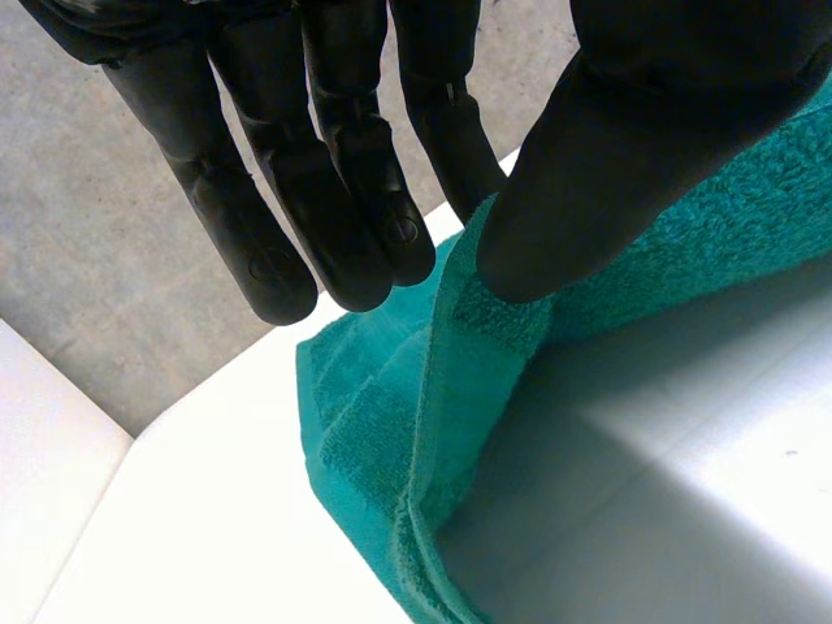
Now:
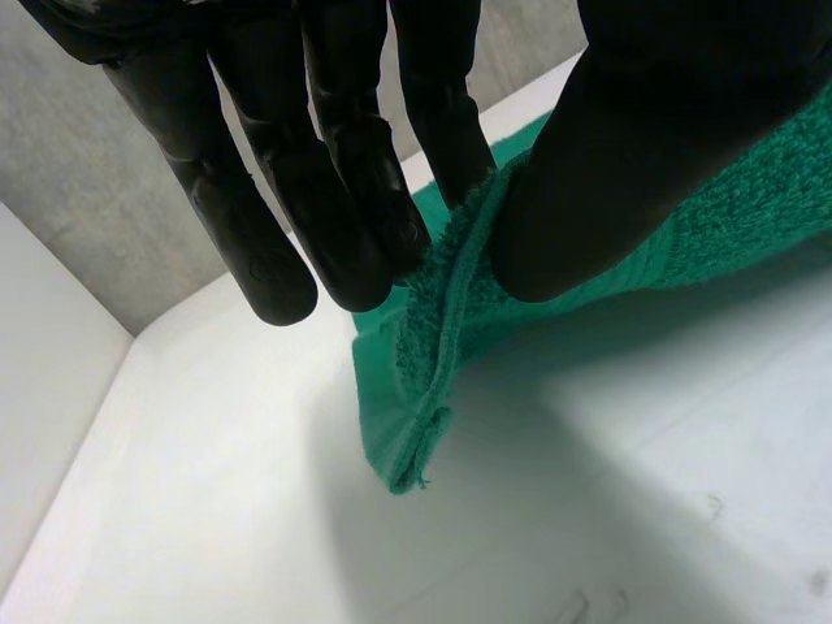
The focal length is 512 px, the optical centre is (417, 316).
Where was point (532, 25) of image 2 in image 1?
[489, 115]
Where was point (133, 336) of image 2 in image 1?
[133, 437]
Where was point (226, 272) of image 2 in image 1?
[219, 369]
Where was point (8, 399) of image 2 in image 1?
out of view
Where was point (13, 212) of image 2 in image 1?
[22, 333]
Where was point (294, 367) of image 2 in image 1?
[248, 483]
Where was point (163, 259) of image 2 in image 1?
[159, 362]
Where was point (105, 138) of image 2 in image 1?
[101, 259]
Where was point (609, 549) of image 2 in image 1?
out of view
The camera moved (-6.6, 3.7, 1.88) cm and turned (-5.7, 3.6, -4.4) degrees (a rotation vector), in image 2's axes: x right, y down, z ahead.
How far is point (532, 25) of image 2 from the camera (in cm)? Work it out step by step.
Same point in image 1: (489, 115)
Lens distortion: small
With the camera's turn undone = (489, 115) rotated by (5.7, -3.6, 4.4) degrees = (477, 61)
Shift in x = 477 - 532 = -55 px
Pixels from centre = 477 - 417 = 60 px
Depth = (focal length · move right - pixels from centre · move ahead) / shift = (512 · (-6.6) - 60 · 1.88) / (-55) = (-3379.2 - 112.8) / (-55) = -3492 / (-55) = 63.5 cm
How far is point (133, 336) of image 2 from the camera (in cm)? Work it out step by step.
Same point in image 1: (133, 437)
Lens distortion: small
With the camera's turn undone = (133, 437) rotated by (5.7, -3.6, 4.4) degrees = (88, 364)
Shift in x = 88 - 133 = -45 px
Pixels from centre = 88 - 417 = -329 px
Depth = (focal length · move right - pixels from centre · move ahead) / shift = (512 · (-6.6) - (-329) · 1.88) / (-45) = (-3379.2 - (-618.52)) / (-45) = -2760.68 / (-45) = 61.3 cm
